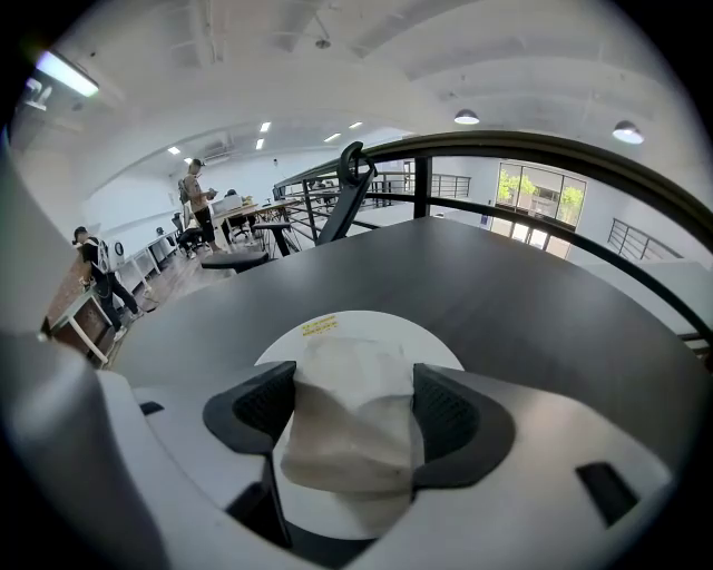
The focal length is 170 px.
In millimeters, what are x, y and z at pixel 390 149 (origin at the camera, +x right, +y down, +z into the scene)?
(141, -558, 583)

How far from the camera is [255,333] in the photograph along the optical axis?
0.566 feet

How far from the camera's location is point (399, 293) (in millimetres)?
211

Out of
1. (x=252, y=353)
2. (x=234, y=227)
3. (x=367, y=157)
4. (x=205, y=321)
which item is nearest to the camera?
(x=252, y=353)

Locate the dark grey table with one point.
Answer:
(546, 301)

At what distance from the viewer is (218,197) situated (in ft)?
17.029

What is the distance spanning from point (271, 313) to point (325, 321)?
8.0 centimetres

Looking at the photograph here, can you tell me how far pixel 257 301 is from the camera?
221 millimetres

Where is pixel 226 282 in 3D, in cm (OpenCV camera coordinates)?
(-24.4, -0.4, 27.2)

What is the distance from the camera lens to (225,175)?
15.985ft

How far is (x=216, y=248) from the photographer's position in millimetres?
2679

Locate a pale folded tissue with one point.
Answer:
(352, 423)

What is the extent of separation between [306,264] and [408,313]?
0.650 ft

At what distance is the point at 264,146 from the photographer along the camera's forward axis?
15.558ft

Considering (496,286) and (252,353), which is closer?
(252,353)

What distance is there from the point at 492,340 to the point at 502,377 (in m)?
0.041

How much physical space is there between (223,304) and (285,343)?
0.154 meters

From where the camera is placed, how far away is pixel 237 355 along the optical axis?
0.485 feet

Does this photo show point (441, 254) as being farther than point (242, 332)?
Yes
